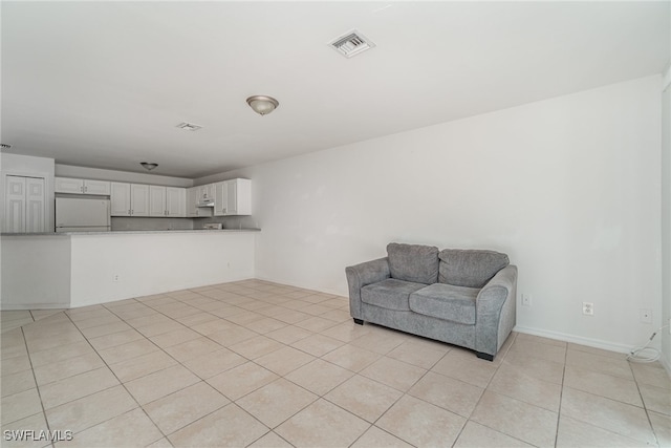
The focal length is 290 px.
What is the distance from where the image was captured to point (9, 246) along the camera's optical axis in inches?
153

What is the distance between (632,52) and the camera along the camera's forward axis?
82.8 inches

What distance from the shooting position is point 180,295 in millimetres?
4711

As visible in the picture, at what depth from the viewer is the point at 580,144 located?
272 centimetres

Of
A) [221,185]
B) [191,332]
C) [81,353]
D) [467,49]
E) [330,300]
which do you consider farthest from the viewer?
[221,185]

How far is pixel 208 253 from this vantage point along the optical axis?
5484 mm

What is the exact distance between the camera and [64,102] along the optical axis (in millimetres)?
2863

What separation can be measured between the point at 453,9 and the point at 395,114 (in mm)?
1598

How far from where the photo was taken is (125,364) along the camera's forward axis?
93.6 inches

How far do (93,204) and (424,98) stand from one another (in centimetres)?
649

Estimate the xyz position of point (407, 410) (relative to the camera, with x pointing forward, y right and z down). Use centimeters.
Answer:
(178, 44, 113)

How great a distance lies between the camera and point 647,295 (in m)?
2.46

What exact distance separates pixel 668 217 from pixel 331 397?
2.89 meters

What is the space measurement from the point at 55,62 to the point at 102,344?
241 centimetres

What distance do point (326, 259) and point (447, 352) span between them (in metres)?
2.53

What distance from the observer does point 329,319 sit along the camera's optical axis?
3.48 meters

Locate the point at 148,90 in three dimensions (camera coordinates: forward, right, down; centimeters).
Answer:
(264, -168, -120)

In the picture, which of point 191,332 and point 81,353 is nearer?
point 81,353

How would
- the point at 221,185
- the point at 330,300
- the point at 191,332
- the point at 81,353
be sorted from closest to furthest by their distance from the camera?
the point at 81,353
the point at 191,332
the point at 330,300
the point at 221,185

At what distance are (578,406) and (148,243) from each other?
549 cm

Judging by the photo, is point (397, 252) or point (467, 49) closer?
point (467, 49)

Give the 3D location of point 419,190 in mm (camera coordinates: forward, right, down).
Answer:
(3742, 1077, -428)

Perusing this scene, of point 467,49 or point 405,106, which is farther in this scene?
point 405,106
